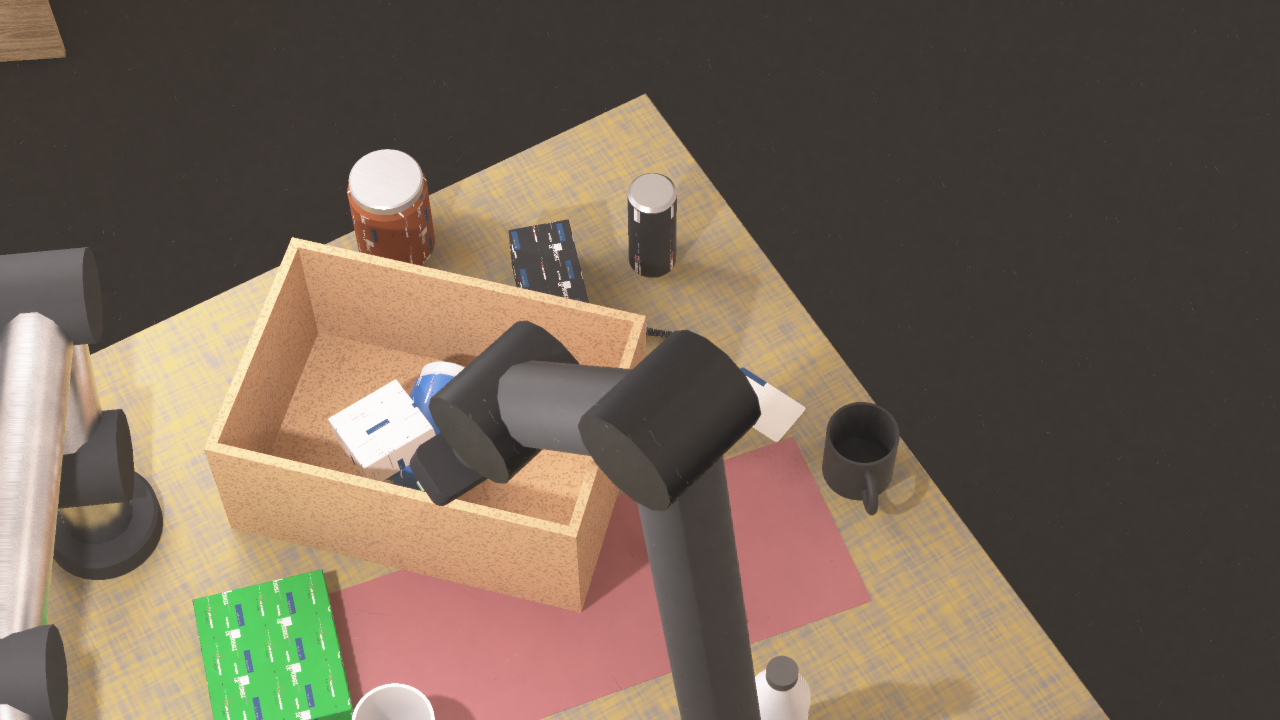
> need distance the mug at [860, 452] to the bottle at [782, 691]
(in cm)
39 cm
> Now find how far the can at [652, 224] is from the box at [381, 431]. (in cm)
38 cm
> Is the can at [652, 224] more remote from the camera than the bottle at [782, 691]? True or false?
true
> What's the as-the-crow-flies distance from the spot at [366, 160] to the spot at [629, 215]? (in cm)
29 cm
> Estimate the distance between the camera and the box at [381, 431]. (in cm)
235 cm
